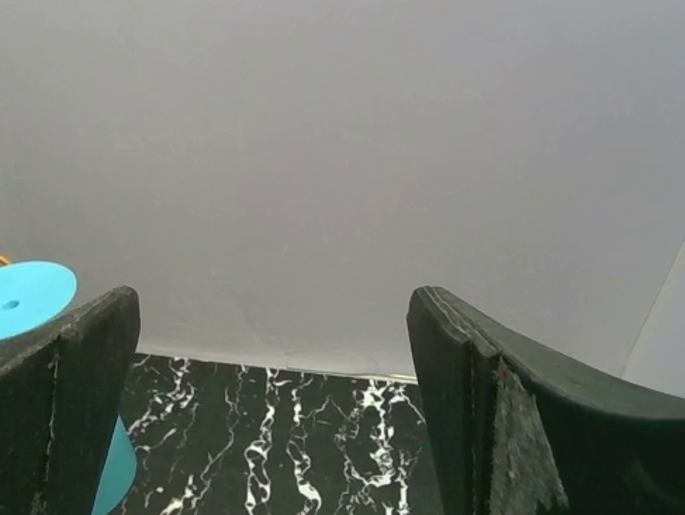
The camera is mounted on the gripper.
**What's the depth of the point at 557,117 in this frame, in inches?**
About 22.6 inches.

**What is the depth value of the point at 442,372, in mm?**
It's about 126 millimeters away.

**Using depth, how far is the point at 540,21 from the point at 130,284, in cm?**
My estimate is 57.2 centimeters.

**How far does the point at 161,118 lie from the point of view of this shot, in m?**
Depth: 0.603 meters.

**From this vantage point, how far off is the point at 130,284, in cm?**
Roughly 72.1 centimeters.

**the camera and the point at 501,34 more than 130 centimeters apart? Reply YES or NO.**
NO.

